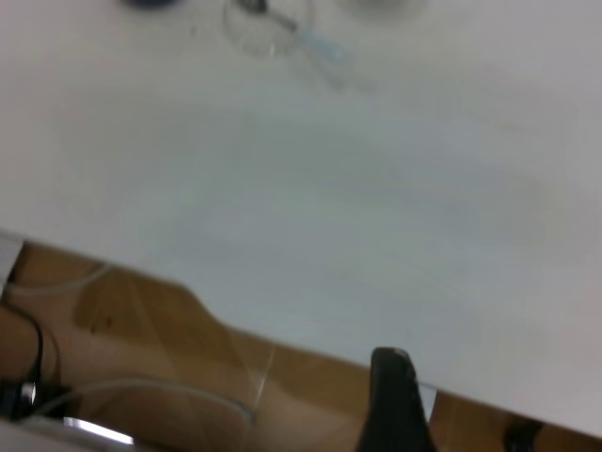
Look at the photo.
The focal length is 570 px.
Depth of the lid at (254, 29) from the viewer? 54.3 centimetres
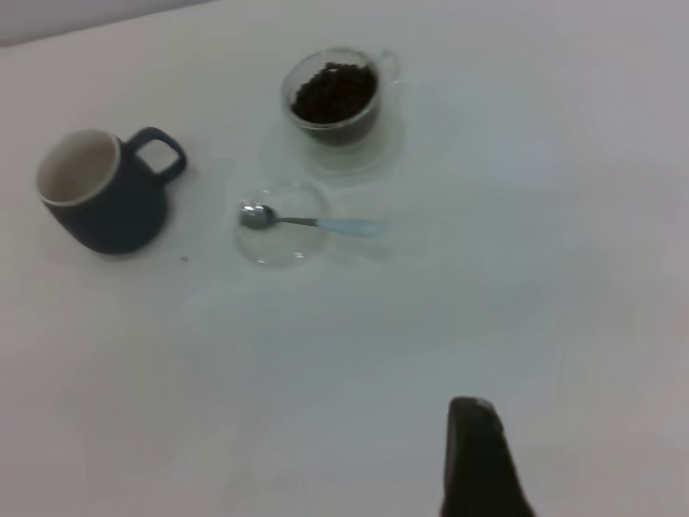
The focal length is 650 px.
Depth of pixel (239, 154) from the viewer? 62.7 centimetres
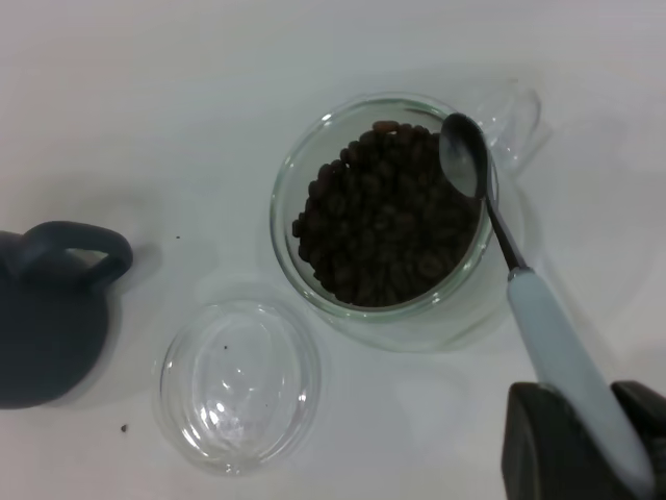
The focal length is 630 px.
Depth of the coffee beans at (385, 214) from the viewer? 24.6 centimetres
